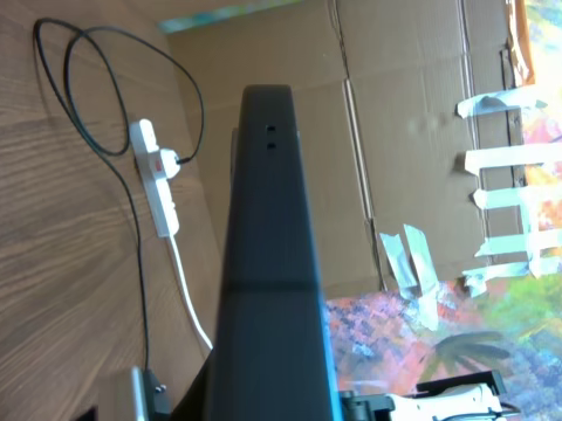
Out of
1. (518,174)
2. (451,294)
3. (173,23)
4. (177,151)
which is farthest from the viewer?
(451,294)

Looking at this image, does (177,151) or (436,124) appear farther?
(436,124)

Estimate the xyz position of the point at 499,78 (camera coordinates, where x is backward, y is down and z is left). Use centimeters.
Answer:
(-98.9, -33.8, -56.0)

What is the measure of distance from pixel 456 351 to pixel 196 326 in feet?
2.69

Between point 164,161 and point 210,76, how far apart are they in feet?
1.53

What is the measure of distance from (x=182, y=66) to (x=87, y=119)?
560 millimetres

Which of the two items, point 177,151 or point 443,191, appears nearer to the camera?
point 177,151

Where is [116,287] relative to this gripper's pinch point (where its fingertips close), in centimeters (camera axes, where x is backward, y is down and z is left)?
(-39.9, 6.7, 21.3)

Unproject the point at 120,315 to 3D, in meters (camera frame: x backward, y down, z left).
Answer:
(-0.488, 0.137, 0.211)

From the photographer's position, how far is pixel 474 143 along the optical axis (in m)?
1.02

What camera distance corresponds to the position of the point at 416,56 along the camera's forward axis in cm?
97.9

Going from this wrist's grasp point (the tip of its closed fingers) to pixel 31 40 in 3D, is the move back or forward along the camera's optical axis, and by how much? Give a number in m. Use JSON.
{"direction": "forward", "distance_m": 0.317}

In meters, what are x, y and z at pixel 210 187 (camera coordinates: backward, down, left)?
(-1.057, -0.064, 0.199)

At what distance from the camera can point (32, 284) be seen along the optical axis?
344 millimetres

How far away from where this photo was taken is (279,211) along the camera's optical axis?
78mm

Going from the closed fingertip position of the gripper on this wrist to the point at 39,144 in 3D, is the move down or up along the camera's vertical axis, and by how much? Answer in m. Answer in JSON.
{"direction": "up", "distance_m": 0.104}

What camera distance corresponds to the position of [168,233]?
2.199 ft

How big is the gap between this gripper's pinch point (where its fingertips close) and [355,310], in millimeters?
1084

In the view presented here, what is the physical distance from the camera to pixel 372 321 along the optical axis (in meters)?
1.13

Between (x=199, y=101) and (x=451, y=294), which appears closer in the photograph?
(x=199, y=101)

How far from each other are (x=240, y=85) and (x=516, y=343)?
1.09 metres

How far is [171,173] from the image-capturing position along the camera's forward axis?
0.64 m

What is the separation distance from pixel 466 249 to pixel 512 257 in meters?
0.13

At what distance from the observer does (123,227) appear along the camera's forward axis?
0.54 meters

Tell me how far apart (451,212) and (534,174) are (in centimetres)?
23.8

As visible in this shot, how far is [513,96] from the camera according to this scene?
1.00m

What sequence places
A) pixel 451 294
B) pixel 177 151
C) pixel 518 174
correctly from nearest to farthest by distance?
pixel 177 151 < pixel 518 174 < pixel 451 294
